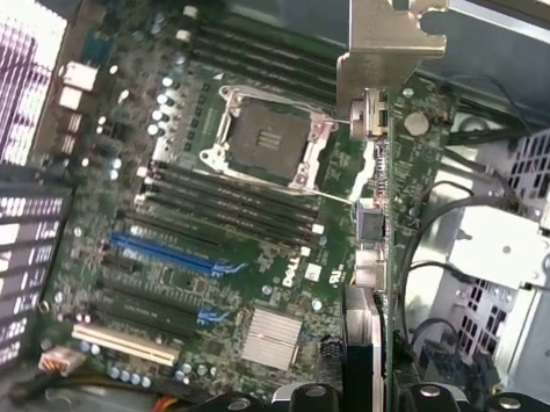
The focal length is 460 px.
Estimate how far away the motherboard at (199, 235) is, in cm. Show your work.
Actual size ≈ 31.6 cm
Edges: (161, 391), (254, 20)
Apparent size = √((254 − 161)² + (391 − 20)²) = 382 px
Distance from the camera = focal length × actual size / apparent size = 460 × 31.6 / 382 = 38.1 cm
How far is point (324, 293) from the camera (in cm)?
38.8
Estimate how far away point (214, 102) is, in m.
0.379
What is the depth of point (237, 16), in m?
0.376
